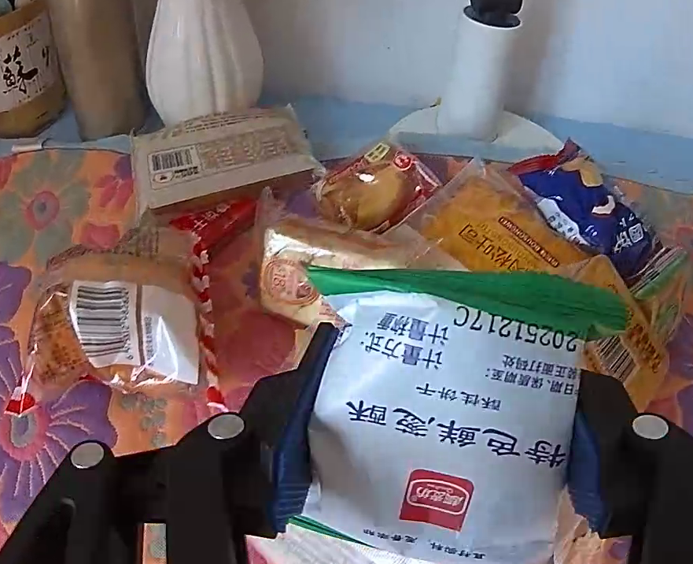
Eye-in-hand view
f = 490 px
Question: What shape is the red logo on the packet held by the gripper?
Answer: The red logo is roughly square.

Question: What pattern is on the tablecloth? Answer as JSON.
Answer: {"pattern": "floral"}

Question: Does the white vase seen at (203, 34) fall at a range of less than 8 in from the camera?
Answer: no

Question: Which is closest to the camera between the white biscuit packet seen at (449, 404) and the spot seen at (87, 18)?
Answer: white biscuit packet

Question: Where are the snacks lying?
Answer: They are lying on a cloth-covered table next to a pale wall.

